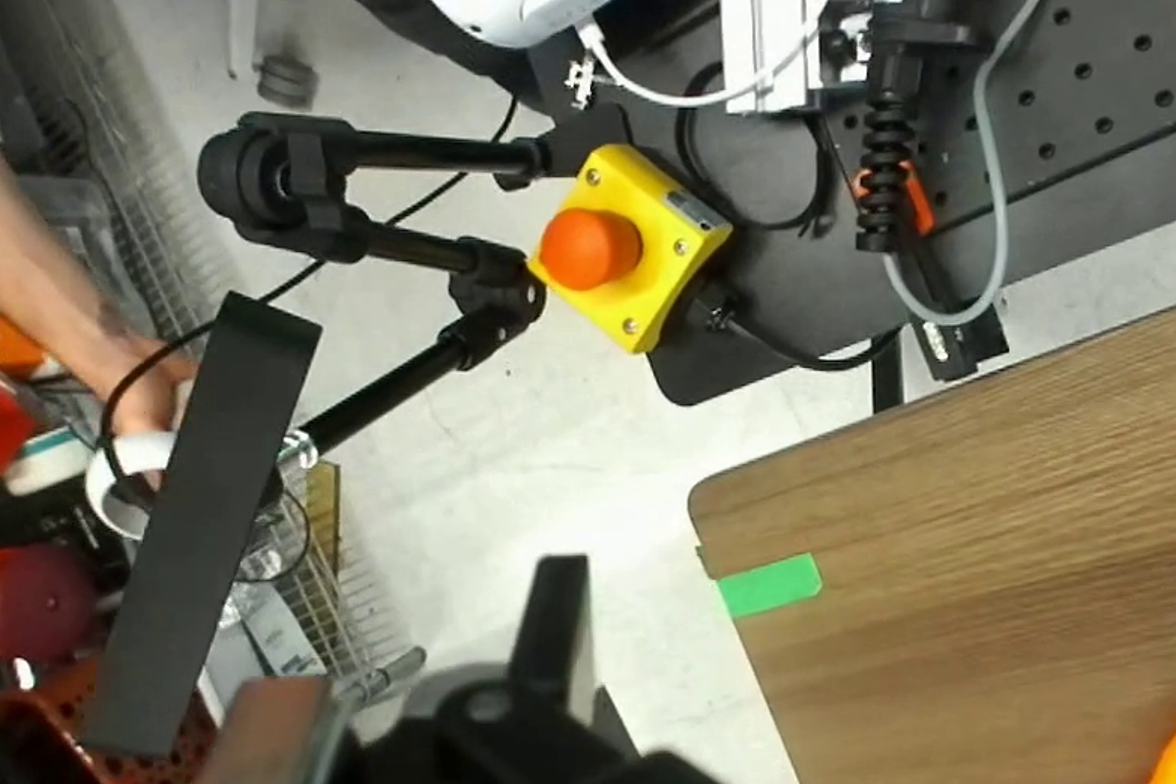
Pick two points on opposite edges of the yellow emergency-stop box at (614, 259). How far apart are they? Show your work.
True size ≈ 7.9 cm
Edge pixels: (576, 308), (676, 182)
Size in pixels = √((676 − 576)² + (308 − 182)²) = 161 px
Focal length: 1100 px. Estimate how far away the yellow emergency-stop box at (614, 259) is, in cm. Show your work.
Depth = focal length × true size ÷ size in pixels = 1100 × 7.9 ÷ 161 = 54.0 cm
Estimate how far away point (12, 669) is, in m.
1.385
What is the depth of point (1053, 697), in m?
0.579
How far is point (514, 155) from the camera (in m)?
0.563
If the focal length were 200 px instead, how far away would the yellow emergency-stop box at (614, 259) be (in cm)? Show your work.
Depth = focal length × true size ÷ size in pixels = 200 × 7.9 ÷ 161 = 9.8 cm
